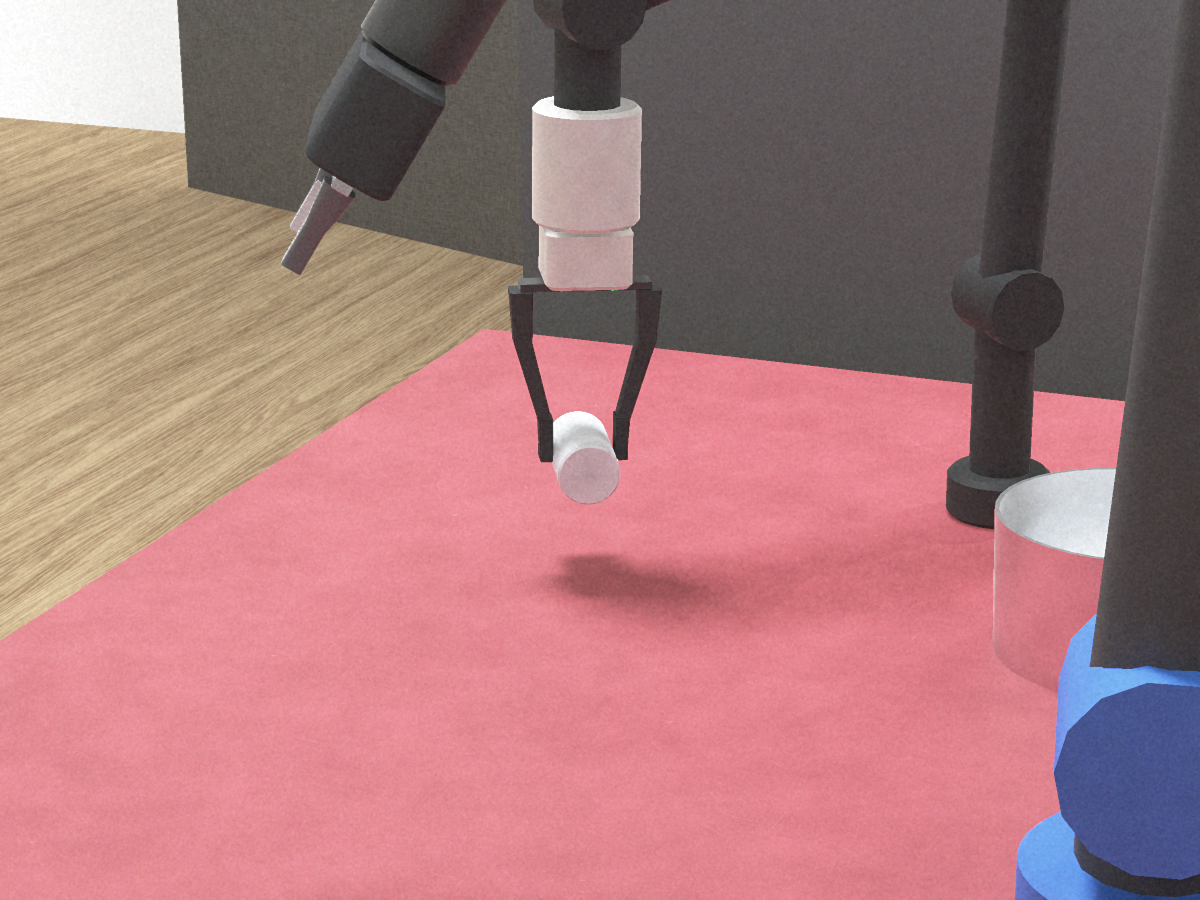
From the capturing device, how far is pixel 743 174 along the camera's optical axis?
2.380 metres

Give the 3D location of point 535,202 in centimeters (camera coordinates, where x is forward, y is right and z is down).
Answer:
(174.1, -4.3, -16.4)

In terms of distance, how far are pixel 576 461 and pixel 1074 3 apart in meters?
0.720

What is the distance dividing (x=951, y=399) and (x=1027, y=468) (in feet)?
0.928

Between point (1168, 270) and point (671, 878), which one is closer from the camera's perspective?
point (1168, 270)

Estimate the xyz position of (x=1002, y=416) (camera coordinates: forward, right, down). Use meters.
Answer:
(1.896, 0.291, -0.024)

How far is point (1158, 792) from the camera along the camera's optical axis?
1292mm

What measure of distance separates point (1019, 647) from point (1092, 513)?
0.472 feet

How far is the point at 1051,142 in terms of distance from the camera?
6.034 ft

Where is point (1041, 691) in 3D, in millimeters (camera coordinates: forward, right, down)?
(1646, 277, 151)

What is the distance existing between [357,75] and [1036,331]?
2.464ft

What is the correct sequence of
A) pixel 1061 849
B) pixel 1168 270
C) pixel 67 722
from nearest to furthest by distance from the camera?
pixel 1168 270, pixel 1061 849, pixel 67 722

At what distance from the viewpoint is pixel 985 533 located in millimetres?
1904

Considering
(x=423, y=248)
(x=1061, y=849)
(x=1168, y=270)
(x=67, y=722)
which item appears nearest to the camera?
(x=1168, y=270)

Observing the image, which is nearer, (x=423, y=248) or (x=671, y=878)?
(x=671, y=878)

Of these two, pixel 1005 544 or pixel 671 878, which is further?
pixel 1005 544

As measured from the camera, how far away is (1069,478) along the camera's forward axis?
68.90 inches

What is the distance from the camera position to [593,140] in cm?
170.5

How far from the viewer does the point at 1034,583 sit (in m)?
1.637

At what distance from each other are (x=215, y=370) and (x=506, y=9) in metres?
1.130

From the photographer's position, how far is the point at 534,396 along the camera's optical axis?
1787mm

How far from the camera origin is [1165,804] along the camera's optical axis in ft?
4.243

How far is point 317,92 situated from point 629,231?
182.65 inches
